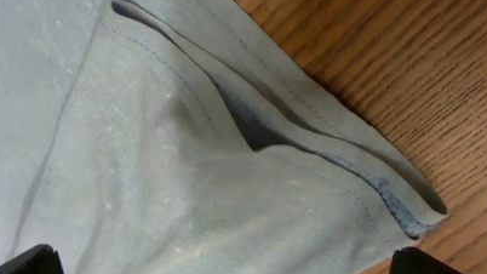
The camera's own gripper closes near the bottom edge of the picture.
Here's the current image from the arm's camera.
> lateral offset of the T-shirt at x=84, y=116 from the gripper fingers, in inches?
2.6 inches left
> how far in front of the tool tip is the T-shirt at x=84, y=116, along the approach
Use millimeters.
97 millimeters
